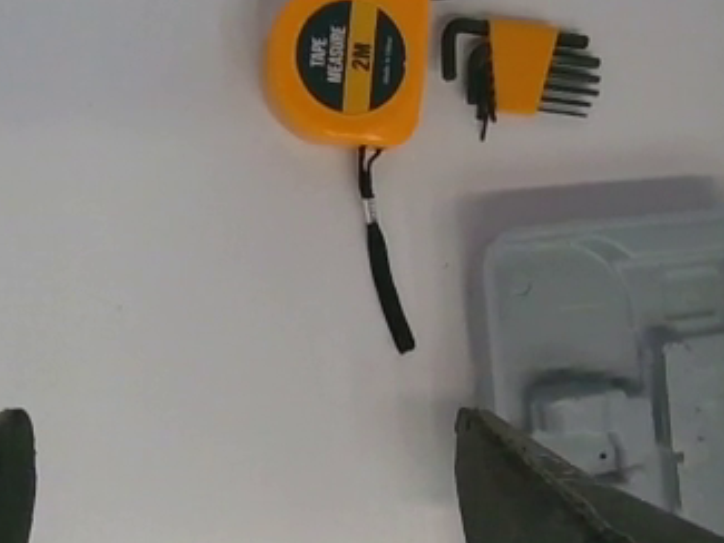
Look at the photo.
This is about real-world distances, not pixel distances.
Q: How far does pixel column 607, row 395 sit from pixel column 397, row 363?
A: Around 8.1cm.
Q: How far does pixel column 702, row 268 sit from pixel column 81, row 450?
A: Around 25.2cm.
Q: How far does pixel column 237, row 30 sit from pixel column 413, row 319?
A: Around 12.8cm.
Q: What's the depth to pixel column 607, row 395?
A: Around 34.3cm.
Q: Depth check: which is nearer the camera, pixel column 702, row 268 or pixel column 81, row 450?
A: Pixel column 81, row 450.
Q: In this image, is pixel column 237, row 30 over 20cm away from the camera? True or false?
A: True.
Q: How far is pixel column 397, row 363 from where the picture was taken?
A: Around 33.9cm.
Q: Looking at this photo, what's the depth of pixel column 546, row 63?
A: Around 35.2cm.
